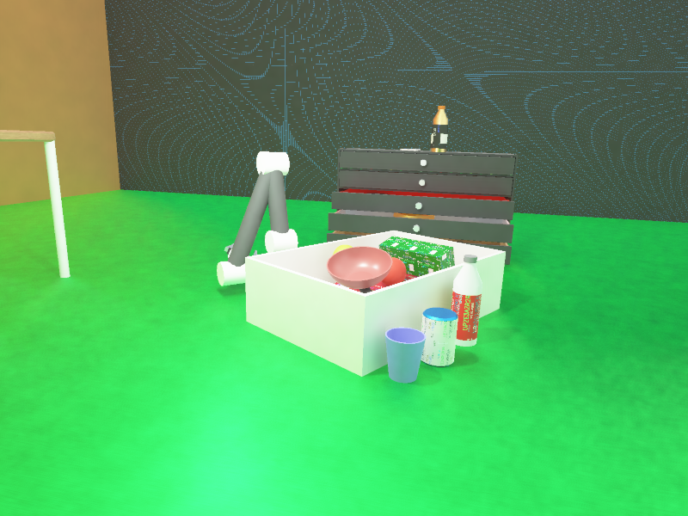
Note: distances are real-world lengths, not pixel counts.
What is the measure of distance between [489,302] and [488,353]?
27.1 centimetres

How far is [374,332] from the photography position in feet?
3.097

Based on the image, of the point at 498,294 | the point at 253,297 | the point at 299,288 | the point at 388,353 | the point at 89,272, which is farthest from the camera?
the point at 89,272

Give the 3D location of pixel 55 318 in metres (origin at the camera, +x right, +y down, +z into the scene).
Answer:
(-0.731, 0.154, 1.187)

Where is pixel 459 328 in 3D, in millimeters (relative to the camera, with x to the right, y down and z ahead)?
(270, 163, 1092)

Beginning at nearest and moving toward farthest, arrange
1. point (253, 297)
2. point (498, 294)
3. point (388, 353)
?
point (388, 353) < point (253, 297) < point (498, 294)

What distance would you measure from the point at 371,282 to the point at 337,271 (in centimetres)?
12.4

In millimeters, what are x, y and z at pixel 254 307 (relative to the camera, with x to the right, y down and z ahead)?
(-225, 124, 1174)

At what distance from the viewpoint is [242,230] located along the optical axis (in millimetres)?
1370

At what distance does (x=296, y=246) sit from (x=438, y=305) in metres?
0.488

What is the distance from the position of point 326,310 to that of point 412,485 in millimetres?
417

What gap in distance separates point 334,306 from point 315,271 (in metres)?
0.385

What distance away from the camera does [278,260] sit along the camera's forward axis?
1.233m

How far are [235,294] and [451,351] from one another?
70.4cm

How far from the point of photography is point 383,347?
97.5cm

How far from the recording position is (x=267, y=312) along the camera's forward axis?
1136mm

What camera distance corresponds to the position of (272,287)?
110.8 cm

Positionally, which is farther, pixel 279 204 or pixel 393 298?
pixel 279 204

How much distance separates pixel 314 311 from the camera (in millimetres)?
1014

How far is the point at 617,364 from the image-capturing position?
103.2cm

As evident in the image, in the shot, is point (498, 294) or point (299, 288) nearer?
point (299, 288)

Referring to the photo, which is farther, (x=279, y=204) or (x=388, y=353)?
(x=279, y=204)

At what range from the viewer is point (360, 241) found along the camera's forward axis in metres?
1.459
